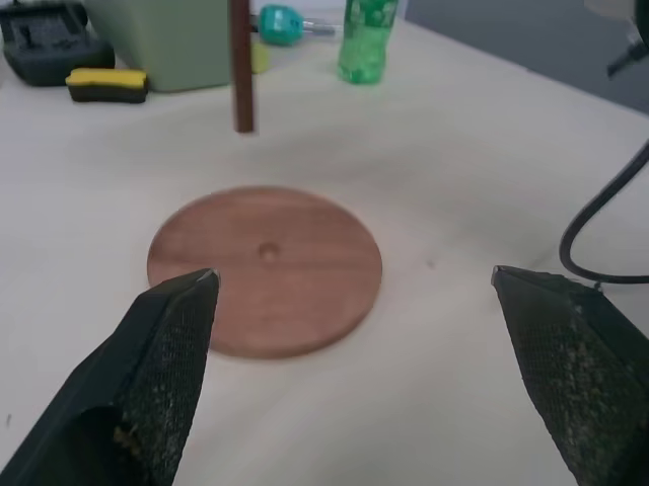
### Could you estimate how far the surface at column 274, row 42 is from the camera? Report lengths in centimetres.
59.2 centimetres

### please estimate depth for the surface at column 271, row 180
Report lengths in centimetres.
32.3 centimetres

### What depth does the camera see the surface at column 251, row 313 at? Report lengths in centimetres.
20.8 centimetres

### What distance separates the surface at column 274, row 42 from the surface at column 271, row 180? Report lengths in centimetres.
36.9 centimetres

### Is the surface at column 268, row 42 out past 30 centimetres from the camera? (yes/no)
yes

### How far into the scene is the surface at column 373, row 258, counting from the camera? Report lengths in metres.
0.250 metres

